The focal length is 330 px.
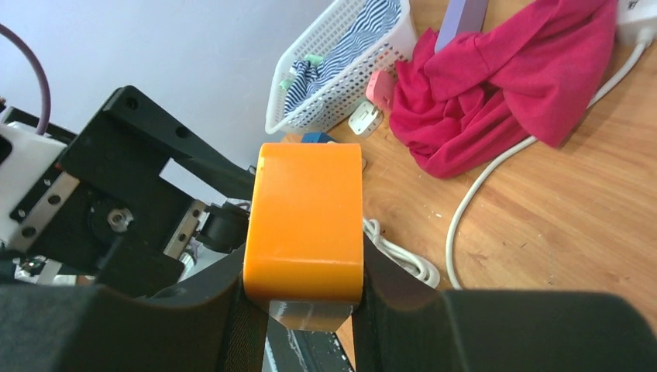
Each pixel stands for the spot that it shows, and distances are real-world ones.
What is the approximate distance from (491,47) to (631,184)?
17.9 centimetres

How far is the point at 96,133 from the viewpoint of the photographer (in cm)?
19.5

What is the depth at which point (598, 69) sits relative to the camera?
30.8 centimetres

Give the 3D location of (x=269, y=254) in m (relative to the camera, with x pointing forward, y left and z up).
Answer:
(0.088, 0.015, -0.019)

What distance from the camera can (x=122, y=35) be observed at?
0.682 m

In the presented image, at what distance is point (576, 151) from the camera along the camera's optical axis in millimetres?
328

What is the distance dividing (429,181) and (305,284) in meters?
0.396

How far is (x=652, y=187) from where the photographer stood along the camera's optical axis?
0.273 m

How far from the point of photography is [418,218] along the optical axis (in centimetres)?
43.4

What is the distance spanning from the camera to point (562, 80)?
1.006ft

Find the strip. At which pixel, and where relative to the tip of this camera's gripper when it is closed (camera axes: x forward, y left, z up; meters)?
(304, 225), offset (-0.057, 0.000, 0.008)

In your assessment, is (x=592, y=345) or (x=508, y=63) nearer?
(x=592, y=345)

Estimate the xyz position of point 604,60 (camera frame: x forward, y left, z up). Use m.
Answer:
(0.309, -0.261, 0.116)

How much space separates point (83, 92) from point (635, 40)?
90.4cm

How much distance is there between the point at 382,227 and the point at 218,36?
57.9 centimetres

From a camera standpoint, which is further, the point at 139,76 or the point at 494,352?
the point at 139,76

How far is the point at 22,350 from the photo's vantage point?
0.031m

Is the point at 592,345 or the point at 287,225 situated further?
the point at 287,225
